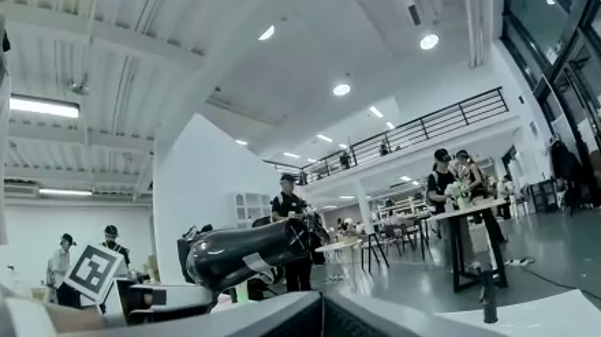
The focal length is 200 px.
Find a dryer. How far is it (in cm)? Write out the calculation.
Pixel: (245, 250)
Edge pixels: (244, 228), (261, 273)
Span in pixels = √((261 − 244)² + (273 − 228)²) = 48 px
Actual span ≈ 5.7 cm
Distance from the camera = focal length × actual span / span in pixels = 200 × 5.7 / 48 = 23.8 cm
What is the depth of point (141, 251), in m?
3.627
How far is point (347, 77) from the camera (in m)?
6.537
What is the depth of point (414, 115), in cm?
645.0
